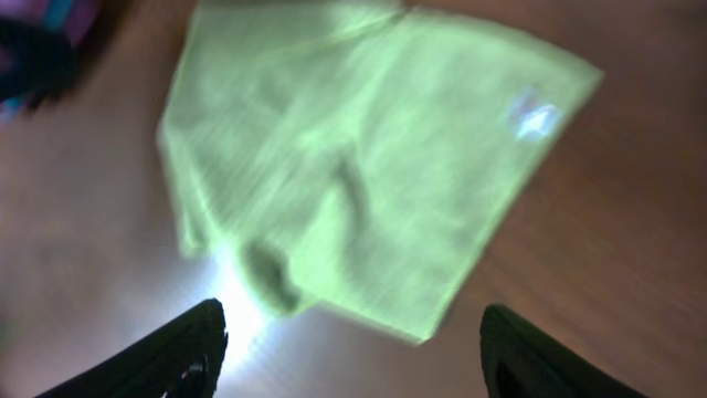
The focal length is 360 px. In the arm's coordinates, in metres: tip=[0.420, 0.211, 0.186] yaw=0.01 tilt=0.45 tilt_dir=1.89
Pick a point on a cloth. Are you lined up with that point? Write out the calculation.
Cloth: at (367, 116)
Where the gripper would land: (387, 242)
Offset right in the picture ≈ -0.016 m
Offset up in the picture ≈ 0.099 m
Picture right, in the arm's axes = (cos(yaw), sin(yaw)) = (cos(0.01), sin(0.01)) = (1.000, 0.010)
Picture up, in the arm's axes = (-sin(yaw), cos(yaw)) = (-0.010, 1.000)
Move = offset right × picture right + offset up × picture up = -0.016 × (1.000, 0.010) + 0.099 × (-0.010, 1.000) = (-0.017, 0.099) m
New position = tip + move = (0.420, 0.211) + (-0.017, 0.099) = (0.403, 0.310) m
Distance to move = √((-0.017)² + 0.099²) = 0.100 m
Lined up (within 0.02 m)? 0.100 ≥ 0.02, so no
